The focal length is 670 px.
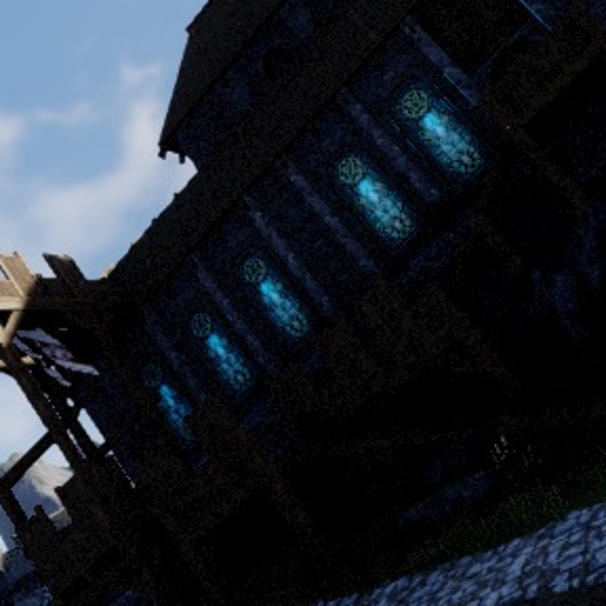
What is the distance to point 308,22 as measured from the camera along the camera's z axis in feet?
86.7

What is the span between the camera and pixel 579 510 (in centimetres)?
1079

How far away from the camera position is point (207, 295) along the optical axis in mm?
25256

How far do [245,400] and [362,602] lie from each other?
12117 millimetres

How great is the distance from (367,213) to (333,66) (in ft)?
17.1

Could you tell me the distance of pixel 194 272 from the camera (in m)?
25.0

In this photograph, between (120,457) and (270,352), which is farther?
(120,457)

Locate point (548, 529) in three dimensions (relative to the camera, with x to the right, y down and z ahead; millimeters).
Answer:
(4089, 3757, 10766)

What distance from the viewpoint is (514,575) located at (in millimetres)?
9500

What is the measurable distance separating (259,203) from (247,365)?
19.1 ft

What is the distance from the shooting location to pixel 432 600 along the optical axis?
1067 centimetres

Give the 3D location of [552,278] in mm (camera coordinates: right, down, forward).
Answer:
(6833, -652, 17777)

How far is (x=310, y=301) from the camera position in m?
23.3

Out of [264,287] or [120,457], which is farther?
[120,457]

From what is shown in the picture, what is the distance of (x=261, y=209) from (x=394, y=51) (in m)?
6.94

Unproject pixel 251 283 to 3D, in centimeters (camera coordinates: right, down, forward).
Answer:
(-175, -70, 2447)

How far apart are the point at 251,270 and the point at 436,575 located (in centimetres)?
1456

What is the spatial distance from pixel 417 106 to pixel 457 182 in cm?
285

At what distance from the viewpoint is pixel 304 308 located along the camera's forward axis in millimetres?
23505

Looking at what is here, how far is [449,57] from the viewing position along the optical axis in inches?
811
